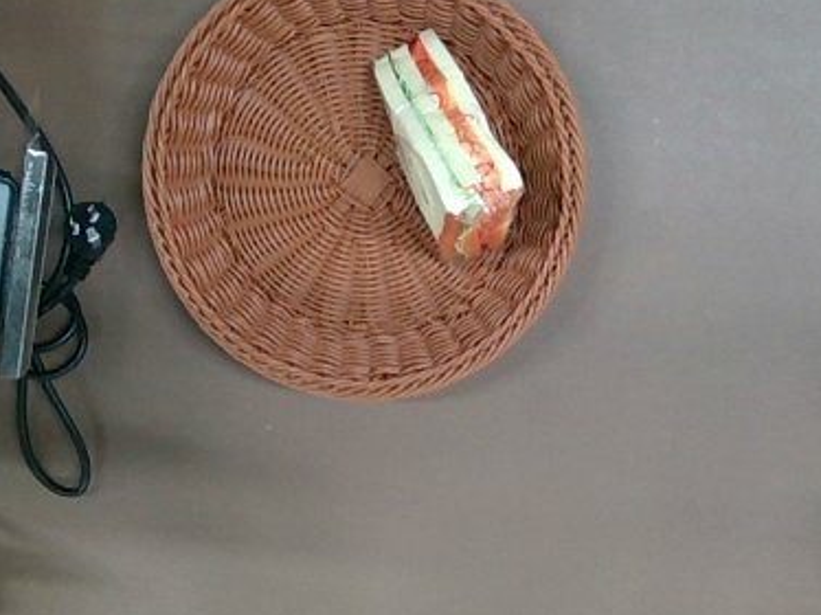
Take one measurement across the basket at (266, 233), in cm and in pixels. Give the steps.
Physical span ≈ 29.4 cm
Opposite edges: (143, 173), (585, 173)
Span in the image = 585 - 143 = 442 px
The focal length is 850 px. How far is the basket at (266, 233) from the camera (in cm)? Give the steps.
Depth = focal length × physical span / span in the image = 850 × 29.4 / 442 = 56.5 cm
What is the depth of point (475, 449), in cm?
66.3
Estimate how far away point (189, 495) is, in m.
0.673
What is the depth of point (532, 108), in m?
0.571
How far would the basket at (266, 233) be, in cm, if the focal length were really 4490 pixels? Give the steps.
Depth = focal length × physical span / span in the image = 4490 × 29.4 / 442 = 298.7 cm
